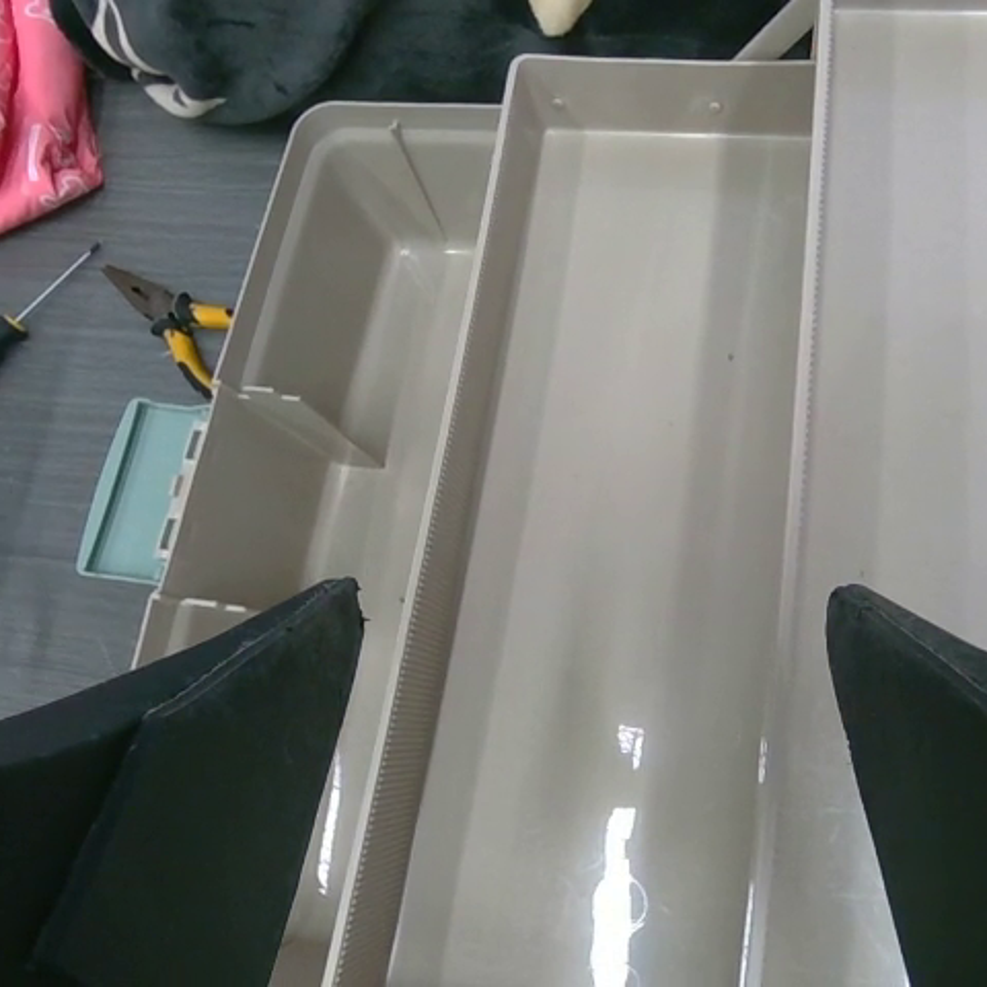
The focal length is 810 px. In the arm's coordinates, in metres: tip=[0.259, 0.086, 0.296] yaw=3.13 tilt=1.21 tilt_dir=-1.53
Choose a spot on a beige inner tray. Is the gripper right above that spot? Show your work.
Beige inner tray: pixel (582, 852)
Spot straight below the gripper: (650, 690)
Error right in the picture ≈ -0.024 m
Error up in the picture ≈ -0.055 m
Picture right, in the arm's axes = (cos(yaw), sin(yaw)) = (cos(3.13), sin(3.13)) = (-1.000, 0.012)
Picture up, in the arm's axes = (-sin(yaw), cos(yaw)) = (-0.012, -1.000)
Move = error right × picture right + error up × picture up = -0.024 × (-1.000, 0.012) + (-0.055) × (-0.012, -1.000) = (0.025, 0.055) m
Target = tip + move = (0.259, 0.086) + (0.025, 0.055) = (0.284, 0.141) m
Length of the move = √(0.025² + 0.055²) = 0.060 m
Lined up (within 0.02 m)? 0.060 ≥ 0.02, so no
